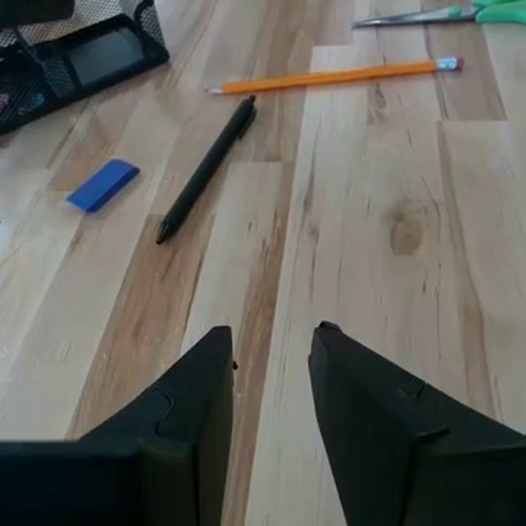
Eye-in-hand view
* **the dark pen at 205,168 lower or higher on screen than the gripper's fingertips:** higher
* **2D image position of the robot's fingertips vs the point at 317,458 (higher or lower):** higher
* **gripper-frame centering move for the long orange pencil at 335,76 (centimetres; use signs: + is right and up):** [6, 7]
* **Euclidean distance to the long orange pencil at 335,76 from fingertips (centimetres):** 29
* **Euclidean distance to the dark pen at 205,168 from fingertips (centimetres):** 21
